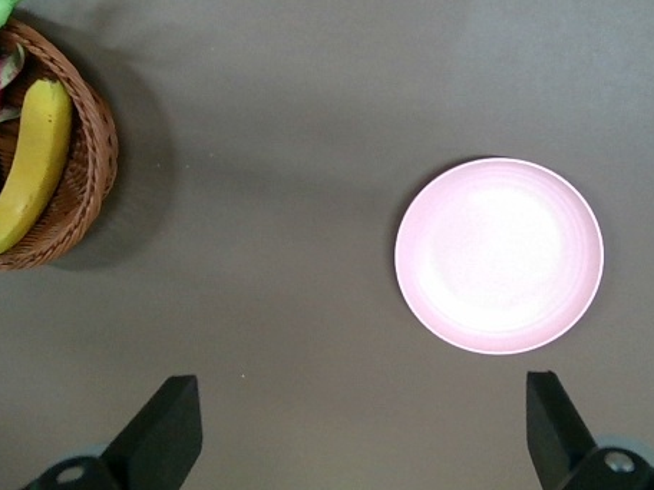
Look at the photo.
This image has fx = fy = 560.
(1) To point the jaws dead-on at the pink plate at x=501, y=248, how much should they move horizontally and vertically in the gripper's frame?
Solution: Right: 11.2 cm and down: 4.8 cm
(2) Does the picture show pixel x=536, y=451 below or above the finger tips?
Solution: Below
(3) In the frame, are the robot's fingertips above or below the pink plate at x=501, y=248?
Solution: Below
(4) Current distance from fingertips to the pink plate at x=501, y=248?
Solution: About 39.5 cm
